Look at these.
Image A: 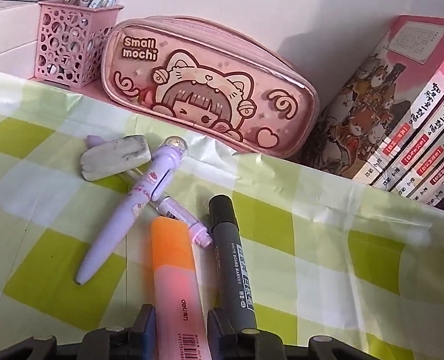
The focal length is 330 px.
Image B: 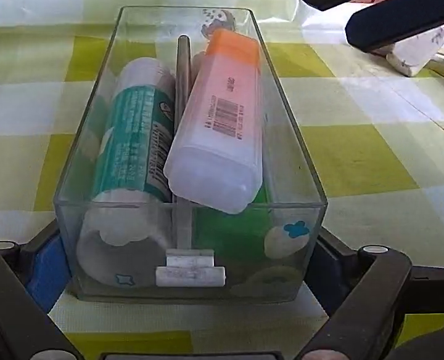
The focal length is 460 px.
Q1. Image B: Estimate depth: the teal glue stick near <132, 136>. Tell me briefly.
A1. Estimated at 14 centimetres.

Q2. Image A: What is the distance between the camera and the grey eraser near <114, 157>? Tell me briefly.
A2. Roughly 23 centimetres.

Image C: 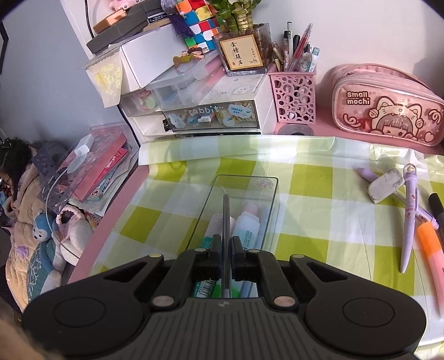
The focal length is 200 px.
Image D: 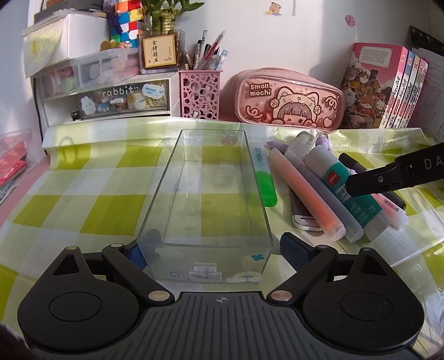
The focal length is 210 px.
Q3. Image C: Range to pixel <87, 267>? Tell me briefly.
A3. About 26 centimetres from the camera.

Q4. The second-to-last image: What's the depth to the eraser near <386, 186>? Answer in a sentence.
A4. It's roughly 19 centimetres from the lens.

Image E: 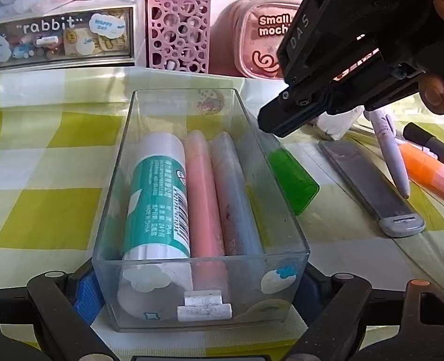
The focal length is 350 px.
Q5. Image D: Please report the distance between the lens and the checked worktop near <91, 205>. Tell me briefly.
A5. Close to 18 centimetres.

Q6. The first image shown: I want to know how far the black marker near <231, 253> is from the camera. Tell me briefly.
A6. About 19 centimetres from the camera.

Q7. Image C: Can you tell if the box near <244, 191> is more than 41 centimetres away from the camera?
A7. Nope

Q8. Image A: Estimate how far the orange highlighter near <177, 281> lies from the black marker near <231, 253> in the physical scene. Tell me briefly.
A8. 4 centimetres or so.

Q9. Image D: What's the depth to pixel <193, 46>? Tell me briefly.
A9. Roughly 33 centimetres.

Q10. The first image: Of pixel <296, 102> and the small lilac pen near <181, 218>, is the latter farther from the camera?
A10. Nope

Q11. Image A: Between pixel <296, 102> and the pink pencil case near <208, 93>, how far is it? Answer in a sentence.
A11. I get 9 centimetres.

